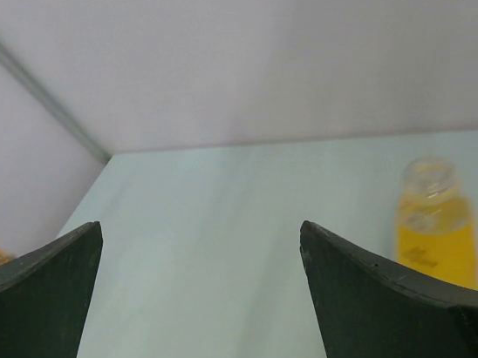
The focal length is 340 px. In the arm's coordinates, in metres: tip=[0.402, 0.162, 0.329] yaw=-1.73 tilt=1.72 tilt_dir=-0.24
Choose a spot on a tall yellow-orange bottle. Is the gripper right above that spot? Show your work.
Tall yellow-orange bottle: at (434, 212)
Spot straight below the gripper: below the image
Offset right in the image ~ 0.114 m
Offset up in the image ~ 0.060 m
Image right, in the arm's axes = (cos(yaw), sin(yaw)) = (cos(-1.73), sin(-1.73)) = (-0.159, -0.987)
Image up, in the arm's axes = (-sin(yaw), cos(yaw)) = (0.987, -0.159)
Move = offset right * image right + offset up * image up = 0.114 * (-0.159, -0.987) + 0.060 * (0.987, -0.159) = (0.041, -0.122) m
Goal = tip + move = (0.402, 0.162) + (0.041, -0.122) = (0.443, 0.040) m
Length of the move = sqrt(0.041**2 + (-0.122)**2) = 0.129 m
Lined up (within 0.02 m)? 0.129 >= 0.02, so no
